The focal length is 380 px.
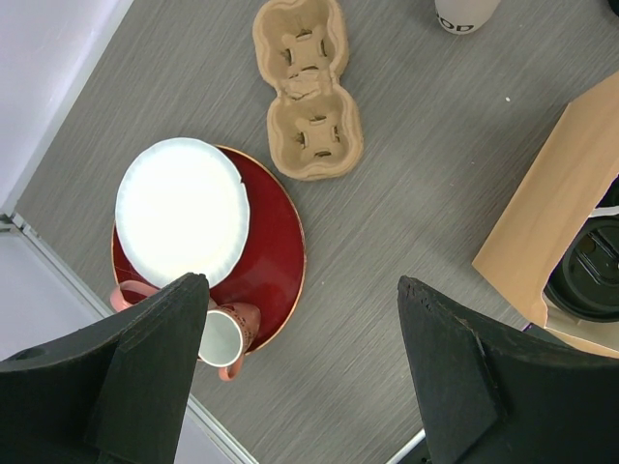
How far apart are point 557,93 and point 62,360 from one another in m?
0.512

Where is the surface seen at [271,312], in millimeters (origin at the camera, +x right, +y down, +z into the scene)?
(-53, 107, 518)

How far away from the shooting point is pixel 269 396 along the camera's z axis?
1.764 ft

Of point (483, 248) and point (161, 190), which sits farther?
point (161, 190)

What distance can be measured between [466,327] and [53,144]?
2.338 feet

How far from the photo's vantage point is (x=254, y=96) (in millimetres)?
516

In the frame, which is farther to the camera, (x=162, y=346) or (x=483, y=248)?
(x=483, y=248)

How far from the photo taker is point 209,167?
0.500 metres

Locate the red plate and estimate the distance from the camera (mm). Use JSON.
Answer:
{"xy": [276, 251], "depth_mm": 513}

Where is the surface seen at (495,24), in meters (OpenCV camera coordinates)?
(0.214, -0.242, 0.434)

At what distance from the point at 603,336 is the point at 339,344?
0.972ft

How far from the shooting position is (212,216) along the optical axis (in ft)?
1.708

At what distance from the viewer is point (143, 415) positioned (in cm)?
9.0

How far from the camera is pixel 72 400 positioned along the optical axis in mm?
63

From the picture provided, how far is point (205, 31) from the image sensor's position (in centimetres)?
53.0

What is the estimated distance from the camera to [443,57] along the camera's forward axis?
0.451m

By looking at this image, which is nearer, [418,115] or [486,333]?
[486,333]

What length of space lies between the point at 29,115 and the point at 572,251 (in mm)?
744
